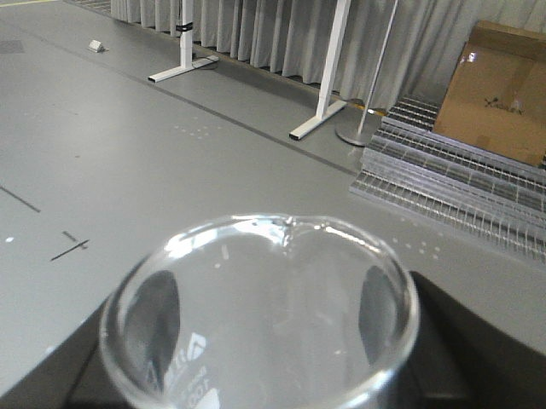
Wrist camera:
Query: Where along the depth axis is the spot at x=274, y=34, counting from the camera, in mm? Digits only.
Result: 2868
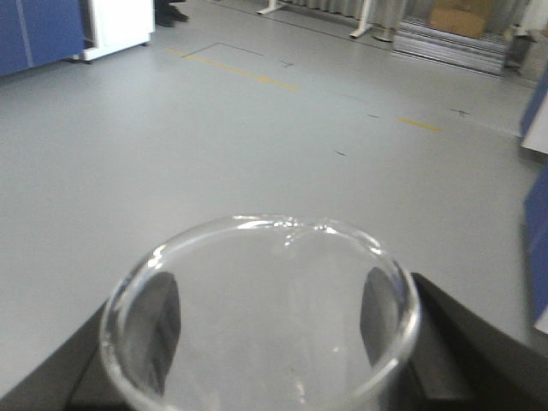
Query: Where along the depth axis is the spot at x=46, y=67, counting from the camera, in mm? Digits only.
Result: 2659
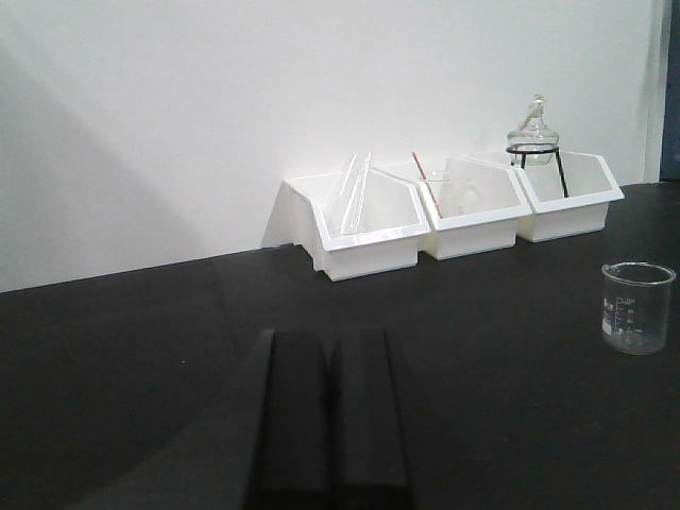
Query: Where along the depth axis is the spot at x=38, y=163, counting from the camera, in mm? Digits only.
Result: 762
